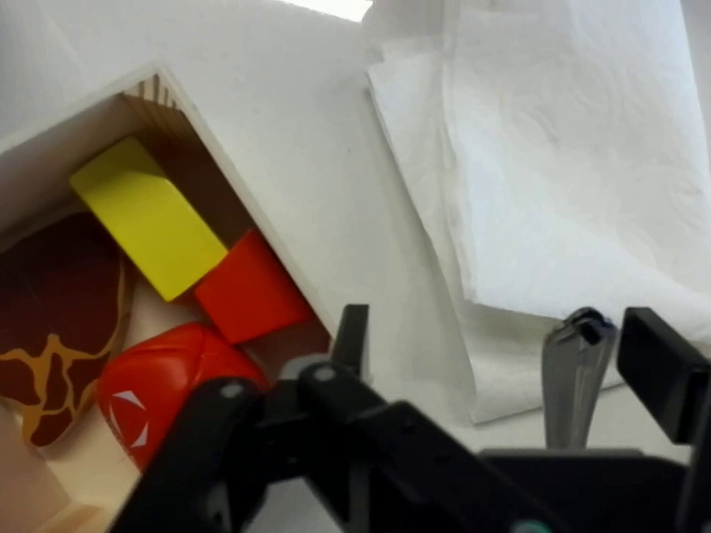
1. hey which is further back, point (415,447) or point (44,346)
point (44,346)
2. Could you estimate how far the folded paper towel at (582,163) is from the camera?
roughly 246 mm
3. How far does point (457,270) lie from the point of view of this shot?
roughly 226 mm
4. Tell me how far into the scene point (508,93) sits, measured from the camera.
roughly 248 mm
